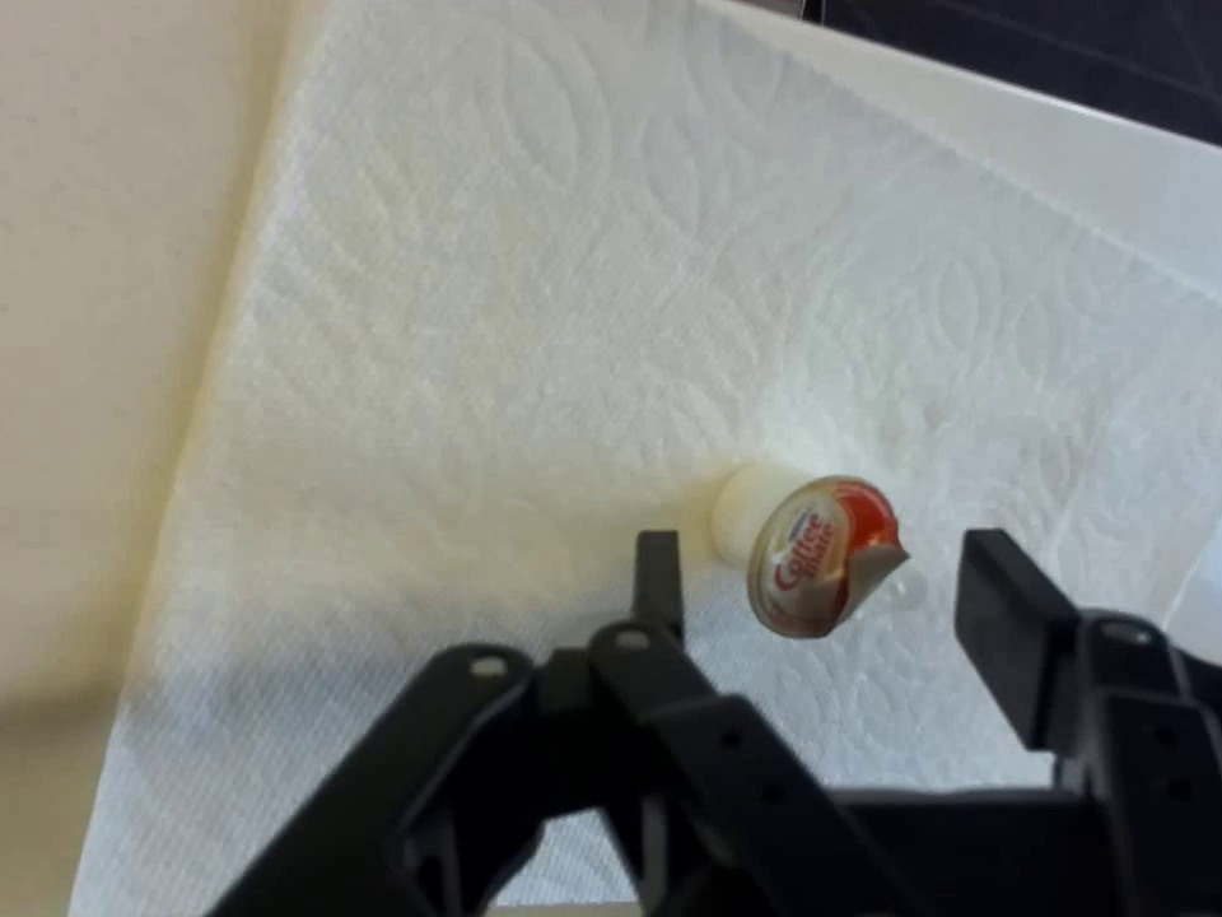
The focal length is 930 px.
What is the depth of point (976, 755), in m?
0.266
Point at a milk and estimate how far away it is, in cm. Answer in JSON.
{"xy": [810, 554], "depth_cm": 17.1}
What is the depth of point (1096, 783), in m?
0.096
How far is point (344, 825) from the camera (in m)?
0.089
